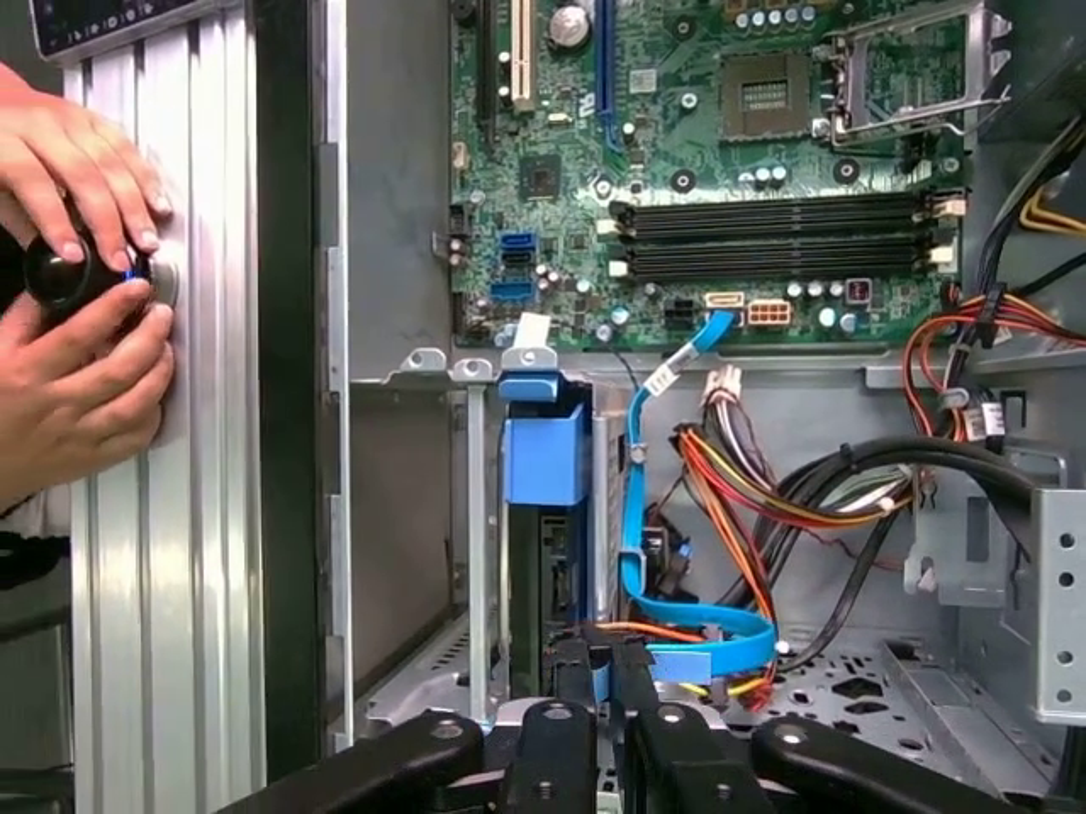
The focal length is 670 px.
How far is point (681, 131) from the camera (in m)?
0.331
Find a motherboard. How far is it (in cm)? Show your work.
Position in the image: (669, 161)
Endpoints: (453, 175), (966, 175)
Size in pixels = 966 - 453 = 513 px
True size ≈ 24.7 cm
Depth = focal length · true size / size in pixels = 670 · 24.7 / 513 = 32.3 cm
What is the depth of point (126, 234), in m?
0.392
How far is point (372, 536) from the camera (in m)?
0.273
